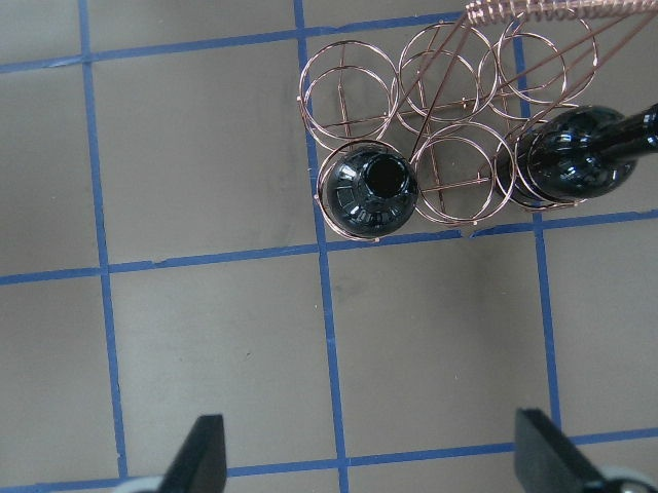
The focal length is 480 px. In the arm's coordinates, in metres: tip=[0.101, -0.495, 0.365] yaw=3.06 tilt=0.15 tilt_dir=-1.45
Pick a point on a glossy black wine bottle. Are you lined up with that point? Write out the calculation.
Glossy black wine bottle: at (371, 189)
Where the gripper would land: (354, 317)
Error right in the picture ≈ 0.008 m
Error up in the picture ≈ 0.098 m
Picture right, in the arm's axes = (cos(yaw), sin(yaw)) = (cos(3.06), sin(3.06)) = (-0.997, 0.082)
Picture up, in the arm's axes = (-sin(yaw), cos(yaw)) = (-0.082, -0.997)
Move = error right × picture right + error up × picture up = 0.008 × (-0.997, 0.082) + 0.098 × (-0.082, -0.997) = (-0.016, -0.097) m
Target = tip + move = (0.101, -0.495) + (-0.016, -0.097) = (0.085, -0.592) m
Distance to move = √((-0.016)² + (-0.097)²) = 0.098 m
Lined up (within 0.02 m)? 0.098 ≥ 0.02, so no
